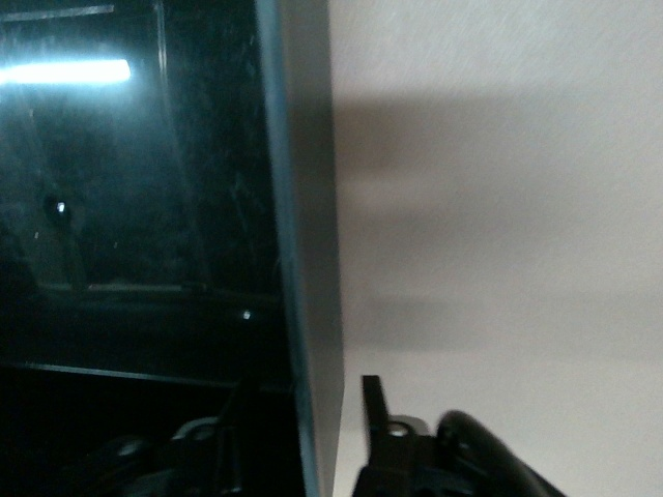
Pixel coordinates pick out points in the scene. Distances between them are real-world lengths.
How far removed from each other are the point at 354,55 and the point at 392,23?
0.019 m

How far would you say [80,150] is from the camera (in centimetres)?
20.4

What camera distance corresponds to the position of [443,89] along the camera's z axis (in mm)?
163

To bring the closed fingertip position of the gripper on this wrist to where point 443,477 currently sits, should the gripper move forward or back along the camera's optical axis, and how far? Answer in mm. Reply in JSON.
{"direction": "back", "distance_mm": 61}

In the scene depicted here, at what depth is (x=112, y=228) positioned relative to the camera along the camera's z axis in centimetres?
22.0

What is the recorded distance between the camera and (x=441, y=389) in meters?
0.223

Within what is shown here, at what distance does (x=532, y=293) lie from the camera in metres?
0.191

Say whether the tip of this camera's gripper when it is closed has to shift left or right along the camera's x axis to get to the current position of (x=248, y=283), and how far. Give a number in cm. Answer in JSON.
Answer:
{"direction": "left", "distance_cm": 3.6}

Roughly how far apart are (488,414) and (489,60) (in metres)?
0.182

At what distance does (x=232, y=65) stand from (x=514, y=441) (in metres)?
0.248

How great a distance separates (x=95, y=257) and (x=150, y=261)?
1.37 inches

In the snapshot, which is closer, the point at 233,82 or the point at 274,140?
the point at 274,140

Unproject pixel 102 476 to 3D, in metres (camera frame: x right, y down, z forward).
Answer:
(-0.056, 0.055, 0.096)

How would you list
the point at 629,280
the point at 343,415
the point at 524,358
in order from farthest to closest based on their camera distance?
the point at 343,415
the point at 524,358
the point at 629,280

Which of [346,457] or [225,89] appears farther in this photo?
[346,457]

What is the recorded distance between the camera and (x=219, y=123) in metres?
0.187

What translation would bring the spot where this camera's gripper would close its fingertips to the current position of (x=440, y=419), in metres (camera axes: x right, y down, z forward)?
(0.061, 0.020, 0.023)

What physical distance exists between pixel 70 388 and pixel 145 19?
21.3 centimetres

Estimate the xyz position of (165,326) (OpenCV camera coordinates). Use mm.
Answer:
(-102, 46, 241)

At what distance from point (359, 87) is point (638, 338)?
176mm

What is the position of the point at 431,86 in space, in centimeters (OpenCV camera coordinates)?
(4.0, -6.7, 16.4)

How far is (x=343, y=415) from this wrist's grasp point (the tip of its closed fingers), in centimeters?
9.3

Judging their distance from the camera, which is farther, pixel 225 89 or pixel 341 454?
pixel 341 454

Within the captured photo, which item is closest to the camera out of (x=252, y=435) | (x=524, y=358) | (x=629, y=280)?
(x=252, y=435)

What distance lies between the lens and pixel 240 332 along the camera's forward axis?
0.233 m

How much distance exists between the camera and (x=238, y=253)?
0.700ft

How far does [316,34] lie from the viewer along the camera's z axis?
0.133 meters
